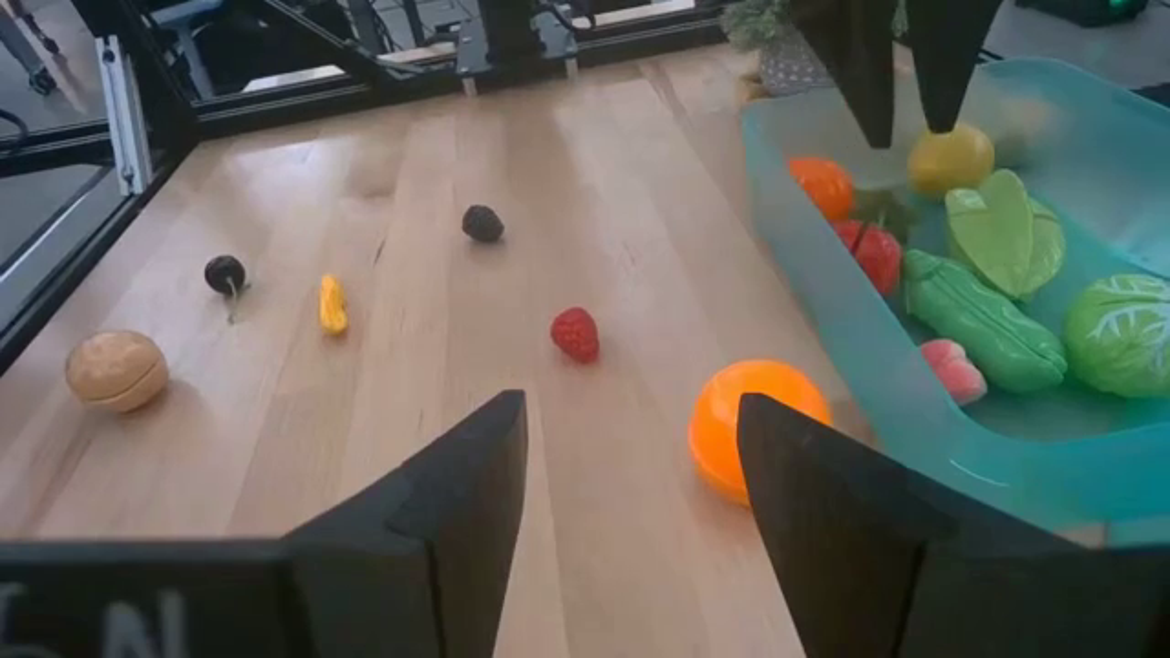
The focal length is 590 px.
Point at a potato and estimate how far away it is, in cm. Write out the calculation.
Pixel: (119, 371)
Edges: (108, 331), (124, 411)
Span in the image = √((124 - 108)² + (411 - 331)²) = 82 px
Actual span ≈ 4.5 cm
Depth = focal length · actual span / span in the image = 590 · 4.5 / 82 = 32.4 cm
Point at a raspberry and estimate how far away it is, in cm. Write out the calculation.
Pixel: (574, 333)
Edges: (574, 307), (574, 360)
Span in the image = 360 - 307 = 53 px
Actual span ≈ 2.7 cm
Depth = focal length · actual span / span in the image = 590 · 2.7 / 53 = 30.1 cm
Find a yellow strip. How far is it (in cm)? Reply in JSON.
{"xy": [329, 300], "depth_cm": 35.8}
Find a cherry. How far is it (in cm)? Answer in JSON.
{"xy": [225, 275], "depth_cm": 38.4}
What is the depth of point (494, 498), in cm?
7.9
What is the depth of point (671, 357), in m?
0.300
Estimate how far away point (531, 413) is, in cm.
28.5
